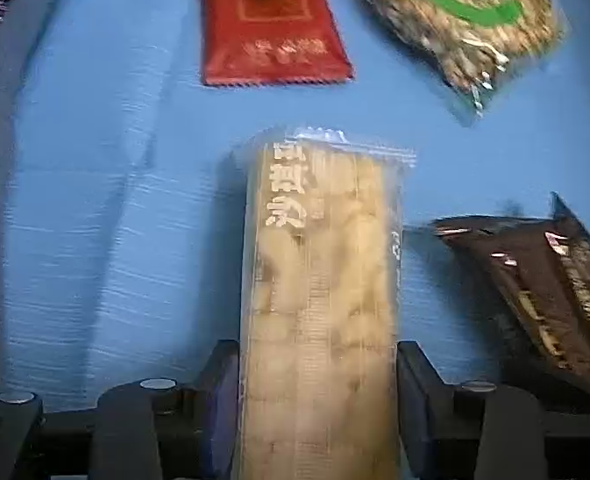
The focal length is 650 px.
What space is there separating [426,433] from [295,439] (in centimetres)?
4.2

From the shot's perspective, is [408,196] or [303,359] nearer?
[303,359]

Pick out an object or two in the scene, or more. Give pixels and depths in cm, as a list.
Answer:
- pale rice bar [320, 316]: 15.1 cm
- blue cushion [130, 228]: 19.9 cm

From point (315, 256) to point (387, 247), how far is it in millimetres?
19

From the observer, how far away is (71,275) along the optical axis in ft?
0.633

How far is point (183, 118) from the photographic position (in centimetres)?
22.9

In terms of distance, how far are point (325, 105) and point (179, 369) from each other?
0.382 ft

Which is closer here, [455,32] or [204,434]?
[204,434]

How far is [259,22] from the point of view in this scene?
248 mm

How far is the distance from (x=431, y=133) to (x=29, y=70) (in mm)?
160

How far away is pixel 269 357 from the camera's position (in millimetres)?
146

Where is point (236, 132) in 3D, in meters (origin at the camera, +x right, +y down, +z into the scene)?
(-0.021, -0.038, 0.230)

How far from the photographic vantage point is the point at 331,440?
0.453 ft

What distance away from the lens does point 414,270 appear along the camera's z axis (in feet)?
0.694

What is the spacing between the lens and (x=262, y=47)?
24.3 cm

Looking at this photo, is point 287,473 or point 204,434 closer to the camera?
point 204,434

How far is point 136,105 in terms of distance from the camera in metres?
0.229

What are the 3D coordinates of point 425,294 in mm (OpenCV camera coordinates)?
(42, 18, 207)
